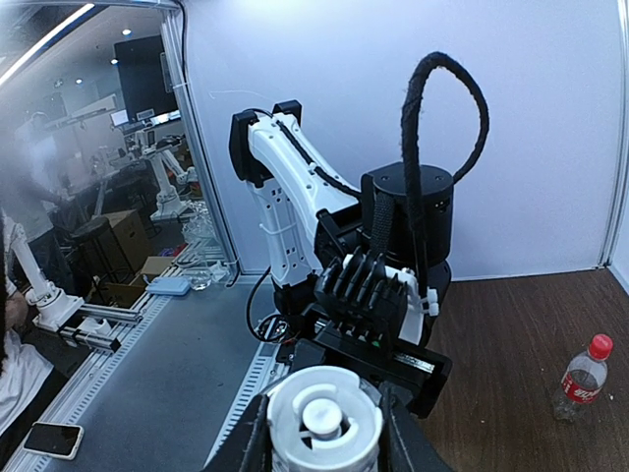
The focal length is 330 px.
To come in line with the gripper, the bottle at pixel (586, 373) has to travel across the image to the left.
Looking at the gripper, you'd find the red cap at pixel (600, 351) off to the right in this shot.
